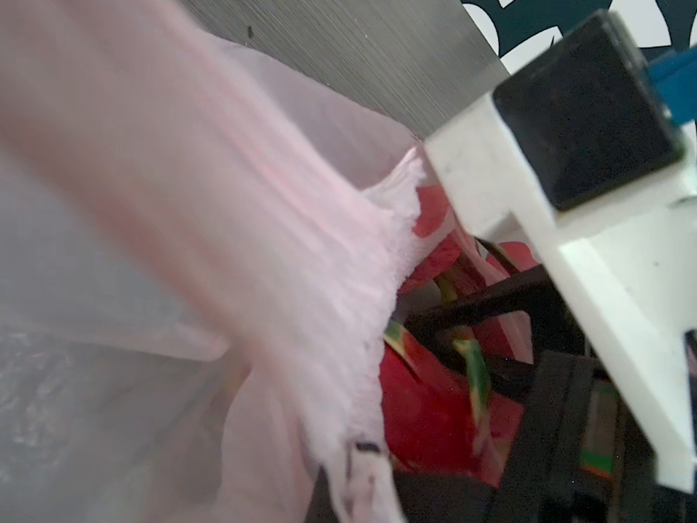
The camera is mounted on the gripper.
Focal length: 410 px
> Where along the depth axis is the surface at (455, 204), counting from the camera? [centimeters] Roughly is fine. Write numbers in words.
Nine centimetres.
> Where along the depth axis is the surface at (607, 100), counting from the camera? [centimeters] Roughly is fine. Write numbers in words.
Eight centimetres.
> Where along the depth axis is the surface at (297, 52), counting from the camera? [centimeters] Roughly is fine. Write numbers in words.
Twenty-eight centimetres.
> Where along the depth axis is the surface at (345, 46), counting from the camera? [centimeters] Roughly is fine. Write numbers in words.
Thirty-two centimetres.
> Where along the depth axis is the surface at (386, 70), counting from the camera? [centimeters] Roughly is fine. Write numbers in words.
Thirty-five centimetres.
> Where along the depth axis is the surface at (620, 411), counting from the camera? [centimeters] Roughly is fine. Write numbers in words.
Ten centimetres.
